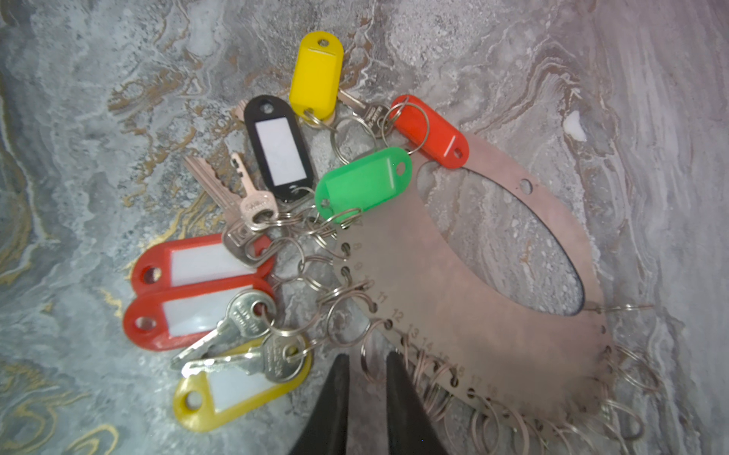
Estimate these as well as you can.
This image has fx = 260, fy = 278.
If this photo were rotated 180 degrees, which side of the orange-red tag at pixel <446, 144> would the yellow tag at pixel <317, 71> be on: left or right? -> right
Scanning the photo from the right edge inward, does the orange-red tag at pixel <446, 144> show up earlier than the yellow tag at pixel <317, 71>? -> yes
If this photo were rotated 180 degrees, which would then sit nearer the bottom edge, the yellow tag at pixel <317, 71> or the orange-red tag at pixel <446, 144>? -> the yellow tag
